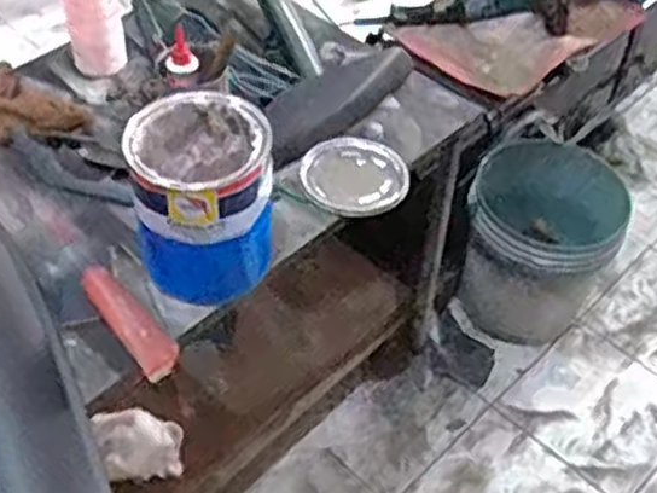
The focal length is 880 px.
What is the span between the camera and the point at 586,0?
228.7 cm

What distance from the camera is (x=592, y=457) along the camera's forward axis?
185.2 centimetres

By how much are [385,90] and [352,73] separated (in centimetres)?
6.4

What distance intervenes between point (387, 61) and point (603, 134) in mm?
1373

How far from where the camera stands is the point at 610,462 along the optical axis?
1.846 m

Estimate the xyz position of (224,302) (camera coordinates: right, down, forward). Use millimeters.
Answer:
(-136, 73, 1151)

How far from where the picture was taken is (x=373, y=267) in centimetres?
190.9

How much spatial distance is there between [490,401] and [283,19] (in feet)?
3.025

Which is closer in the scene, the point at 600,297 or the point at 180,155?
the point at 180,155

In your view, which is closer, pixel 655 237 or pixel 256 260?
pixel 256 260

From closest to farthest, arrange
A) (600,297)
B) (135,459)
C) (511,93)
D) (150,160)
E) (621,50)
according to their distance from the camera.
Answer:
(150,160), (135,459), (511,93), (600,297), (621,50)

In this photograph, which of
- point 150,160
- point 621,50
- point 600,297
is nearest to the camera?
point 150,160

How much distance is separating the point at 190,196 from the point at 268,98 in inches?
17.98

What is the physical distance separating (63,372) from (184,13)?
2.578ft

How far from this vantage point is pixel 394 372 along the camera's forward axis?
186.5cm

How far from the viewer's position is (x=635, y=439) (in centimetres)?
189.1

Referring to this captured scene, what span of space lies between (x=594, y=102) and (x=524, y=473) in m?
1.174

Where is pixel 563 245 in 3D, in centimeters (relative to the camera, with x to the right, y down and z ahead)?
(53.7, -0.1, 202.5)

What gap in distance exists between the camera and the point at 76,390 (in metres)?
1.046

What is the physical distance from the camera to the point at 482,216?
193.1 centimetres

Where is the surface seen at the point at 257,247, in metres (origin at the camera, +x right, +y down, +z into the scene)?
(-0.093, 0.001, 1.168)

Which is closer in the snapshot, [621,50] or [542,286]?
[542,286]

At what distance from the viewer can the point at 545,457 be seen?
1.838 m
